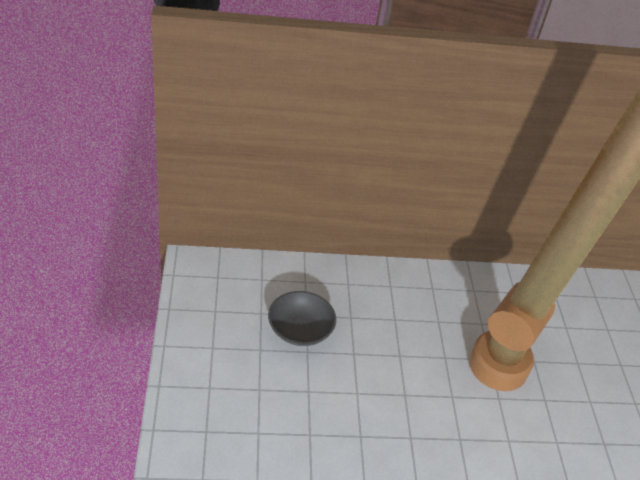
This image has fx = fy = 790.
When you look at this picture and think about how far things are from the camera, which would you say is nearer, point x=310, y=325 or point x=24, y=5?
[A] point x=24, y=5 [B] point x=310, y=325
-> B
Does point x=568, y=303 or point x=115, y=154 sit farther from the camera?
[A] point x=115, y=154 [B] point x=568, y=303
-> A
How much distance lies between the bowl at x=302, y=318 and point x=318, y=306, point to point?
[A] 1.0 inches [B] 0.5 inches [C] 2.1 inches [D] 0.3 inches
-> A
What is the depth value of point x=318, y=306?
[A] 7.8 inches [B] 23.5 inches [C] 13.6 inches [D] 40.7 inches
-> D
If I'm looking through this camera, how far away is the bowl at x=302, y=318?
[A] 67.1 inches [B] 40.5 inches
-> B
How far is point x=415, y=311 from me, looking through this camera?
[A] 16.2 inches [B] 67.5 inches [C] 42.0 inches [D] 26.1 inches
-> C
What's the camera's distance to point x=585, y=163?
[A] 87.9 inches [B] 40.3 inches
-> B
